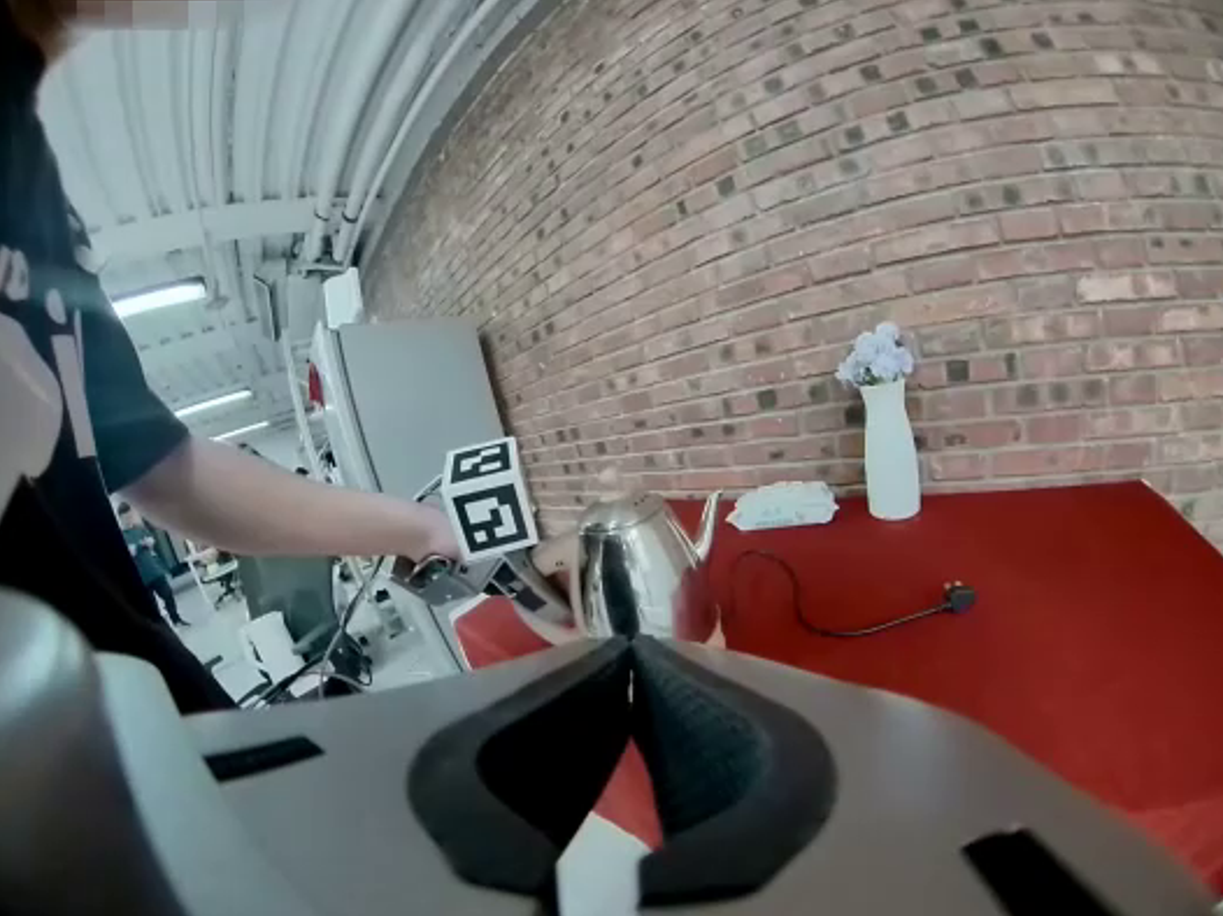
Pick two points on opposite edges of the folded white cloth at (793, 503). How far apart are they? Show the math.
Real size ≈ 20.5 cm
Endpoints: (732, 509), (836, 500)
Apparent size = sqrt((836 - 732)^2 + (509 - 500)^2) = 104 px
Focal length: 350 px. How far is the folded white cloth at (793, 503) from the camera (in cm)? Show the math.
Distance from the camera = focal length * real size / apparent size = 350 * 20.5 / 104 = 69.0 cm
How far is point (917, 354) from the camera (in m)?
0.521
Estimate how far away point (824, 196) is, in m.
0.518
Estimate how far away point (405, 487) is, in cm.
101.7
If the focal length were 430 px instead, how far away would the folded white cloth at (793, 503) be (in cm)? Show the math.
Distance from the camera = focal length * real size / apparent size = 430 * 20.5 / 104 = 84.8 cm
